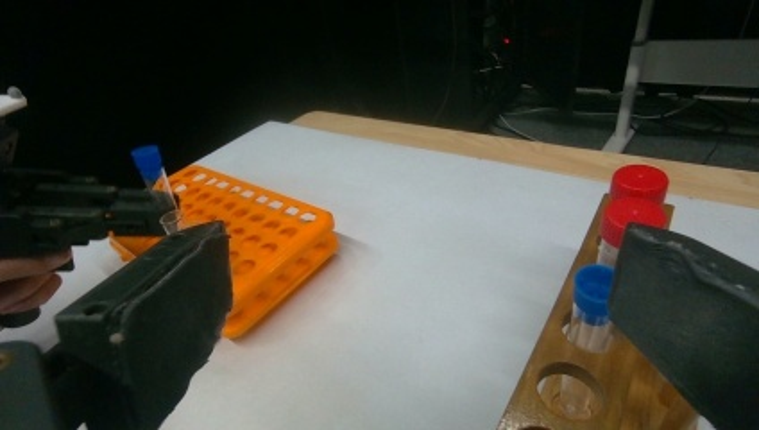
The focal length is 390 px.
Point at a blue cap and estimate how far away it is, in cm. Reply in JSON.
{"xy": [593, 276], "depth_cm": 13.9}
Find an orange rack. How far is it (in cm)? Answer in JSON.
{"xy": [283, 237], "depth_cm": 32.8}
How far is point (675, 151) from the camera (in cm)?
144.8
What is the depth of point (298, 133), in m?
0.617
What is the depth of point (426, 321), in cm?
28.4
